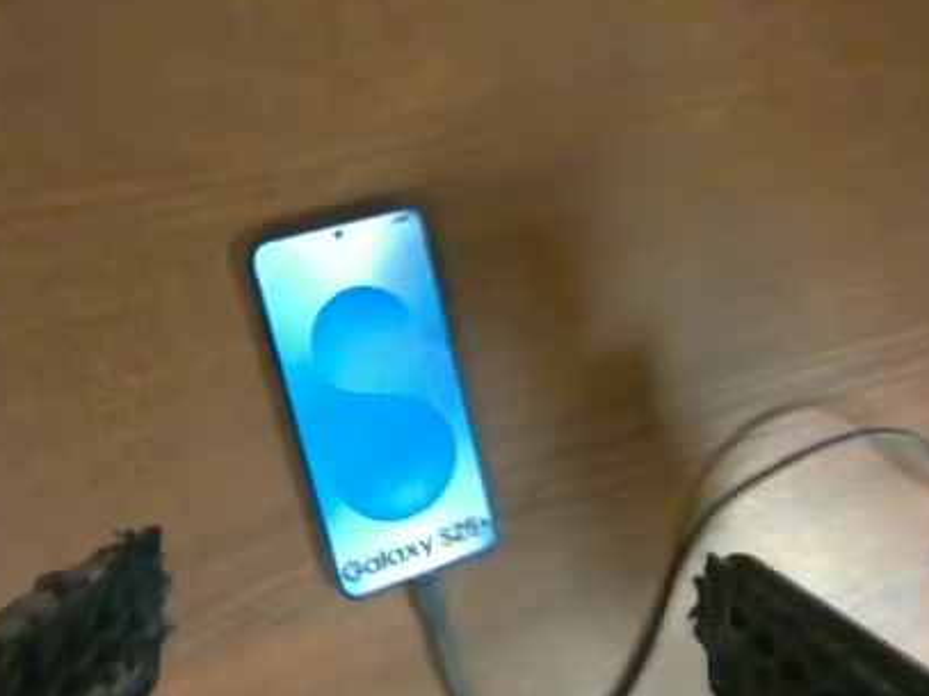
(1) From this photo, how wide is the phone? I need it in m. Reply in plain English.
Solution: The phone: about 0.072 metres.
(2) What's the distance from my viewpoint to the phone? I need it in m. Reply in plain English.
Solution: Maybe 0.307 metres.
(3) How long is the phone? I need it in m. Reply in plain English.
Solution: I'd say 0.157 metres.
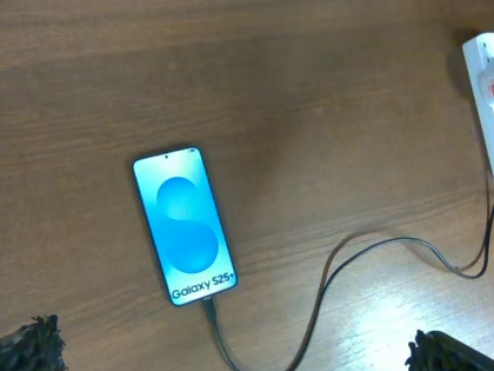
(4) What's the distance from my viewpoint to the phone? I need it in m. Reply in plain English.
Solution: Maybe 0.403 metres.
